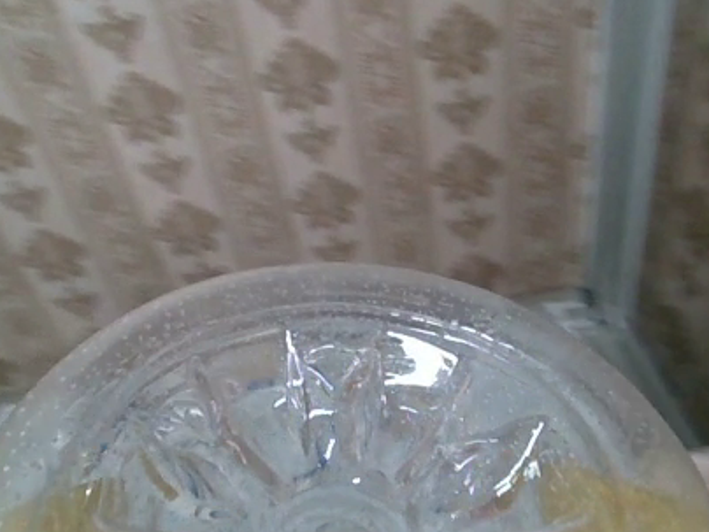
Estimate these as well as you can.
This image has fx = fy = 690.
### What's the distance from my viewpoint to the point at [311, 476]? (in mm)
About 85 mm.

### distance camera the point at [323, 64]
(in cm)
About 59.2 cm.

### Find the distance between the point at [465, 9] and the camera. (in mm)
About 578 mm.

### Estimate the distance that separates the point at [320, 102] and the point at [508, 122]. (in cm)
About 17.9 cm.

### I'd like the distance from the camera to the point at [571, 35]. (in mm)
About 604 mm.

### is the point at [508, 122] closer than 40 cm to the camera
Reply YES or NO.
NO.

